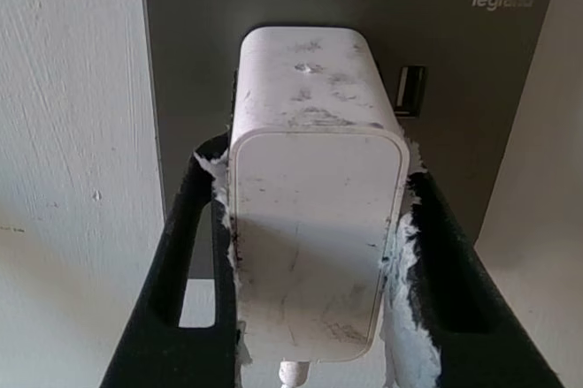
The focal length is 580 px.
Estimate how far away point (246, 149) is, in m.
0.097
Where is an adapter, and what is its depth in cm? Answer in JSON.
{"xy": [317, 245], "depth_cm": 10.6}
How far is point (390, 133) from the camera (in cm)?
9.5
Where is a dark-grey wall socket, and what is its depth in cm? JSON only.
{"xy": [482, 58], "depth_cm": 13.5}
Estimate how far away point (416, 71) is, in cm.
13.6
